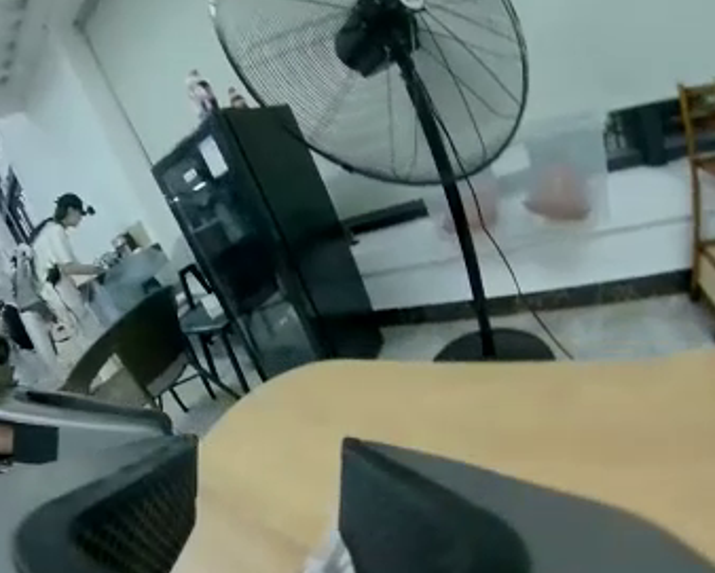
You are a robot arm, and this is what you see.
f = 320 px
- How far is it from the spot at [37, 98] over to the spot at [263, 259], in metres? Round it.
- 2.66 m.
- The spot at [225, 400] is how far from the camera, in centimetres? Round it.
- 133 cm.
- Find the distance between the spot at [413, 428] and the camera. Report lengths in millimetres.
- 426 mm.
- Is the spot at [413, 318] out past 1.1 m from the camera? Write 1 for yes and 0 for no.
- 1
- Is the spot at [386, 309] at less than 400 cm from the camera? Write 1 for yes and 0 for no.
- 1
